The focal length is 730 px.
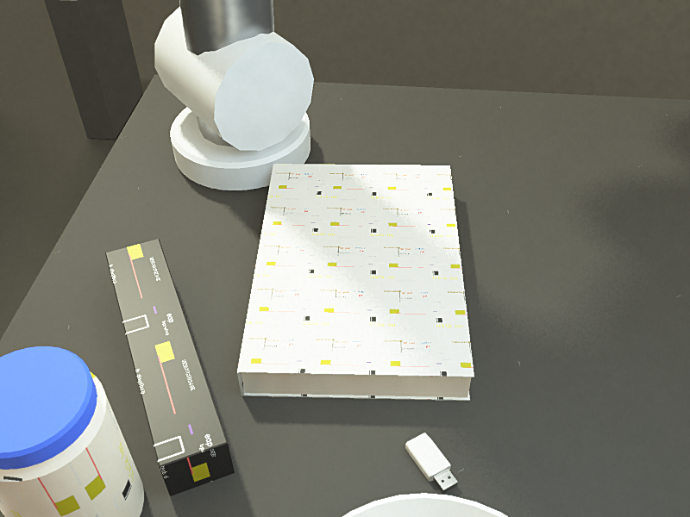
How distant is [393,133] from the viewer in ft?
2.596

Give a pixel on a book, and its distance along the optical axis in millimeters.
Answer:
(358,287), 584 millimeters

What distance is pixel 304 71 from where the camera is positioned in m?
0.682

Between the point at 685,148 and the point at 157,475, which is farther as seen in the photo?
the point at 685,148

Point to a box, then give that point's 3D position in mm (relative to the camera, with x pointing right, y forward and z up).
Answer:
(168, 370), at (-125, 515, -80)

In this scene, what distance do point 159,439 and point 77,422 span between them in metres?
0.100

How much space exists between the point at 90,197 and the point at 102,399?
1.169 feet

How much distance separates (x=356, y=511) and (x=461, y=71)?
2.117 m

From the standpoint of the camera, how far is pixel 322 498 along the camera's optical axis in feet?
1.596

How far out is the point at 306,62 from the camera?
0.678 m

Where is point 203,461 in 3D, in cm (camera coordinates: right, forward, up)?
(-9.3, 47.6, -13.3)

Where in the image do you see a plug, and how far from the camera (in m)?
[431, 462], 0.495 m

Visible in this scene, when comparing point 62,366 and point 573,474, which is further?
point 573,474

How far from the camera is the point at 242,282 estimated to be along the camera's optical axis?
2.073 feet

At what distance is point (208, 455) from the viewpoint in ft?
1.554

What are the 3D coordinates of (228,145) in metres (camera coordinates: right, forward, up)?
(-0.114, 0.716, 0.112)

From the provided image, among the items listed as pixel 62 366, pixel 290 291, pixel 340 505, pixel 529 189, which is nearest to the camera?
pixel 62 366

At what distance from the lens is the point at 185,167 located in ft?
2.381

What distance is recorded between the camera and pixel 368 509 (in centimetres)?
45.4

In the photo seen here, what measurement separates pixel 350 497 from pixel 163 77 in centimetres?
44.8
